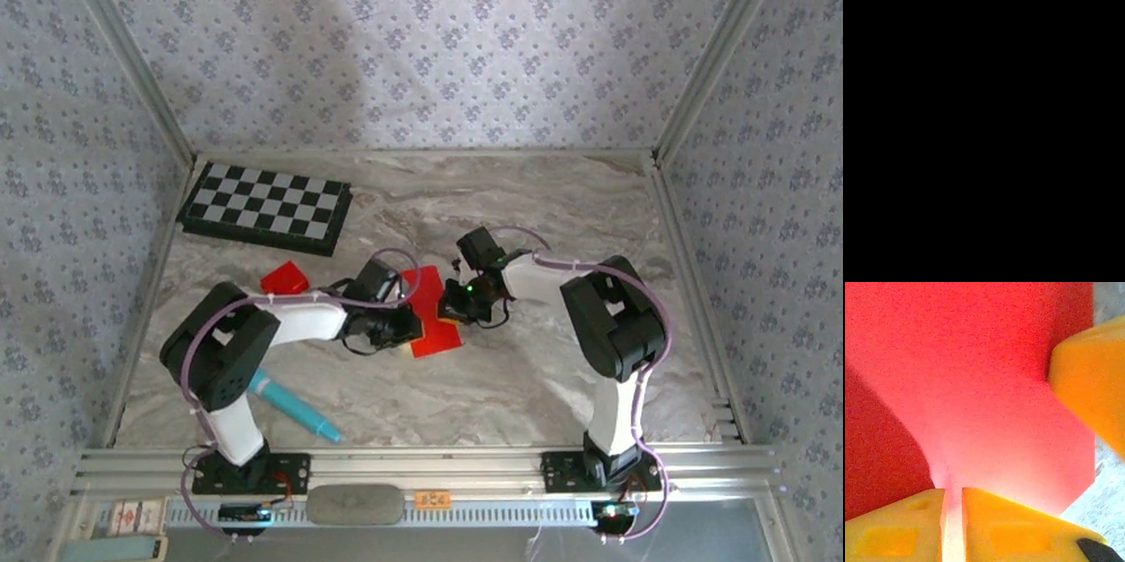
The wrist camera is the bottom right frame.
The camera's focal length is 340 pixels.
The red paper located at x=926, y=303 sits 56 millimetres from the gripper's fingertips.
